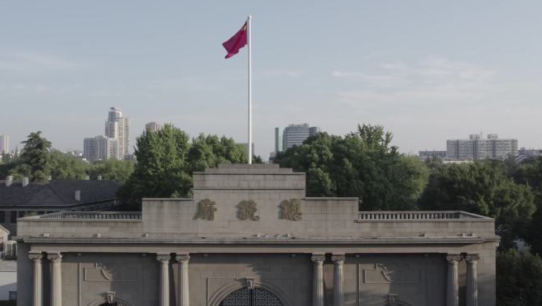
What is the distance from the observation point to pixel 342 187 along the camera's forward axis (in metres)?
43.6

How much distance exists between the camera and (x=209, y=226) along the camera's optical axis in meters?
25.4

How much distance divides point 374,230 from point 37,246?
15.6 meters

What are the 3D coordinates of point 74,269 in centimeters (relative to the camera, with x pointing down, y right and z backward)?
(550, -930, -2588)

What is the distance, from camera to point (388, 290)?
85.0 ft

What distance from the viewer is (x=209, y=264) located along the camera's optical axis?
2587cm

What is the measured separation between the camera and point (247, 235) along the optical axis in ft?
83.4

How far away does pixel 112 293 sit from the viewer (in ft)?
84.4

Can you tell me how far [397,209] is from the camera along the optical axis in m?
45.1

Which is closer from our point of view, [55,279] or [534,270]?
[55,279]

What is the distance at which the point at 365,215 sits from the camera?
87.7 ft

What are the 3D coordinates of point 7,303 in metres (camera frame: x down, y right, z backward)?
(9.59, -16.89, -34.88)

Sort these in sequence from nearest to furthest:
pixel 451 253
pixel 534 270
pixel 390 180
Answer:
1. pixel 451 253
2. pixel 534 270
3. pixel 390 180

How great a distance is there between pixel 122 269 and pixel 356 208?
446 inches

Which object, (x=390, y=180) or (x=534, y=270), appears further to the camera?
(x=390, y=180)

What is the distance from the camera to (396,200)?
45145mm

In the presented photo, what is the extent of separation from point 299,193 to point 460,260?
26.8 feet

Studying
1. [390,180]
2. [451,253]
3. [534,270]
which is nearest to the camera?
[451,253]

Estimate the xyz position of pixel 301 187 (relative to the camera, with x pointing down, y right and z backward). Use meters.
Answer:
(1.59, 1.43, -25.62)

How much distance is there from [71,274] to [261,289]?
29.6 feet

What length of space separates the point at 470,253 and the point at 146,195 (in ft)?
117

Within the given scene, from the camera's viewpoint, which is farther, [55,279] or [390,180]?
[390,180]

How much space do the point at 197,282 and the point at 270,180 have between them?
594 centimetres
